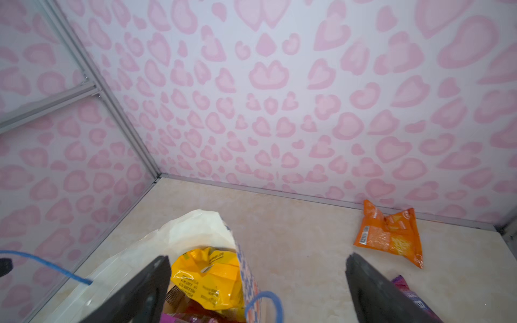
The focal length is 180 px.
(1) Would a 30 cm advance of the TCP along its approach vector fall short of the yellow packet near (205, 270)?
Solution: no
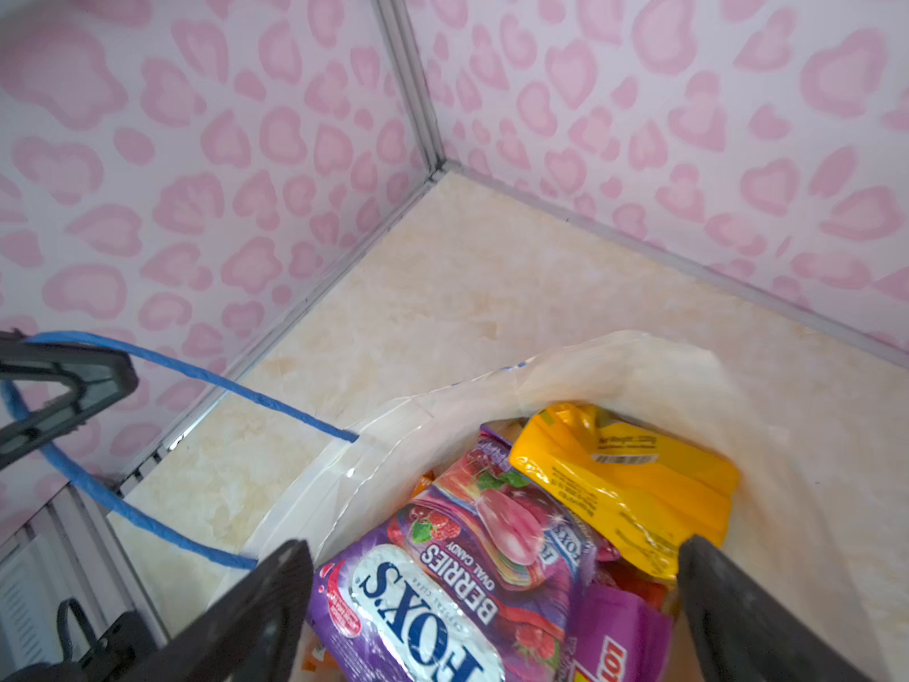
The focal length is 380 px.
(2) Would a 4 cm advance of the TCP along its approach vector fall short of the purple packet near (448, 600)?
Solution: yes
